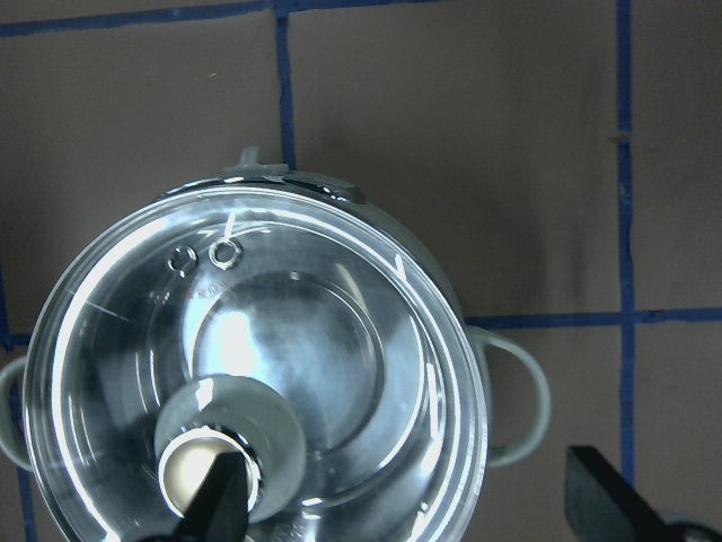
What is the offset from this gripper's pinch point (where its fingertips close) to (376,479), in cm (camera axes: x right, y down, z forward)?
(-0.5, 7.6, 17.5)

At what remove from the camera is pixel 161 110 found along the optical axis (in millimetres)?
388

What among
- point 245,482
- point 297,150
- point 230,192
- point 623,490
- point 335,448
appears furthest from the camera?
point 297,150

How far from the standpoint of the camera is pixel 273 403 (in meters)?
0.243

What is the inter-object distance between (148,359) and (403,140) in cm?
22.9

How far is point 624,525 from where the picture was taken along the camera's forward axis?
4.45 inches

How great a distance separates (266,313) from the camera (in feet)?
1.167

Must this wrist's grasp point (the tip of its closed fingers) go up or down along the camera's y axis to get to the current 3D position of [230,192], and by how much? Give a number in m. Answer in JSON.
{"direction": "up", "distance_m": 0.098}

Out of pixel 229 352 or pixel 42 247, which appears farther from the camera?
pixel 42 247

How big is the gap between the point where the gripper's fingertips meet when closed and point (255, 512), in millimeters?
98

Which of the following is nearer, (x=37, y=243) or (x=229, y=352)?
(x=229, y=352)

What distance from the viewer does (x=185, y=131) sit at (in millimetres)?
388

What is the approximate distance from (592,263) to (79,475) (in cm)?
35.6

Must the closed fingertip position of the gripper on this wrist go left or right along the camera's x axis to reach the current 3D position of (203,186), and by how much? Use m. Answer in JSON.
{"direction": "left", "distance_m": 0.095}

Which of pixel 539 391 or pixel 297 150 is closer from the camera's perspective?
pixel 539 391

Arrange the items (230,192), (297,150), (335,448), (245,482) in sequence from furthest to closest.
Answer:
(297,150) > (335,448) > (230,192) > (245,482)

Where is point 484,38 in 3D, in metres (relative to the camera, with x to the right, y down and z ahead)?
(0.082, -0.161, 0.368)

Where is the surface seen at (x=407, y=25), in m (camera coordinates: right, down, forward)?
(0.028, -0.172, 0.370)

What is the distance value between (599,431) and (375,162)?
10.32 inches

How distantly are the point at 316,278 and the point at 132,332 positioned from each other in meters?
0.118

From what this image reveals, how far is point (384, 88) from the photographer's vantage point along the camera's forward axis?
14.81 inches

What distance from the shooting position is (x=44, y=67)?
1.281 feet

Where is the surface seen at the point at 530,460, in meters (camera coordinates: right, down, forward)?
(0.124, 0.147, 0.396)

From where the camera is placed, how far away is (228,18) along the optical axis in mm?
378

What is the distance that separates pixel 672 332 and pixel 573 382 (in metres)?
0.080

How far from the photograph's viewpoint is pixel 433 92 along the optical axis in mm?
374

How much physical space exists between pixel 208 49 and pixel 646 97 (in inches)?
12.44
